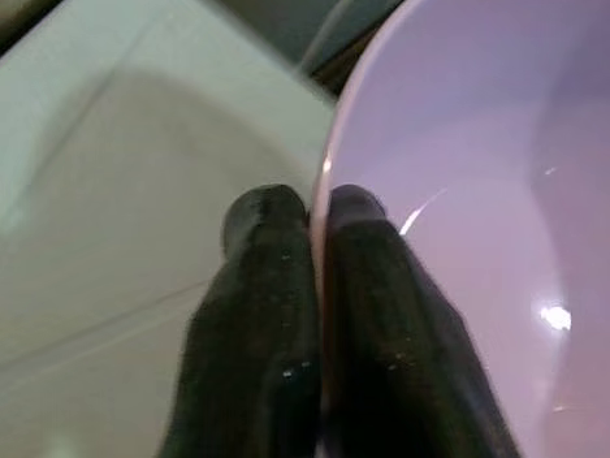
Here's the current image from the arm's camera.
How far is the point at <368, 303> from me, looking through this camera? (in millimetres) 66
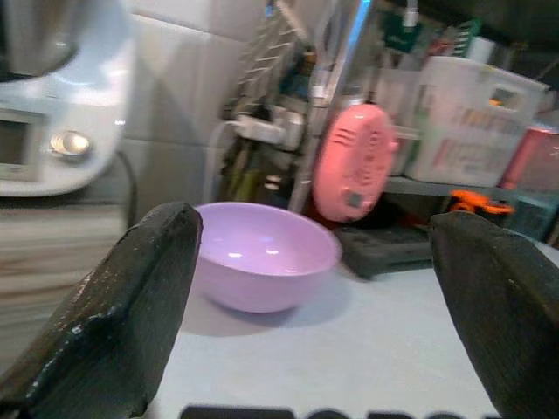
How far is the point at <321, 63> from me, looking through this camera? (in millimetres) 447
